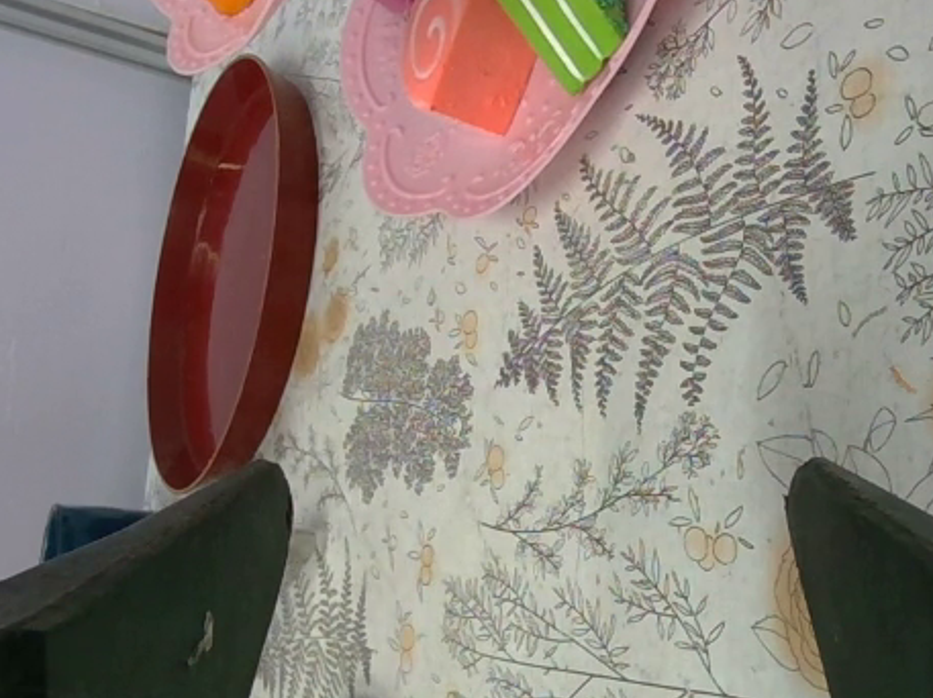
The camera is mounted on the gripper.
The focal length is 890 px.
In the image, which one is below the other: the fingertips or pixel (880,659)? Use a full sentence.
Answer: Pixel (880,659) appears below the fingertips in the image.
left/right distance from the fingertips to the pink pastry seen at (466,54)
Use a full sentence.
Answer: The side-to-side move that centers the gripper on the pink pastry seen at (466,54) is 2.7 centimeters left.
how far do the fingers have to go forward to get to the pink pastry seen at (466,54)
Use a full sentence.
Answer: The approach depth from the fingertips to the pink pastry seen at (466,54) is about 21.1 centimeters.
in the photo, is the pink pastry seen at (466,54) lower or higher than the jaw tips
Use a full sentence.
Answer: The pink pastry seen at (466,54) is higher in the photo.
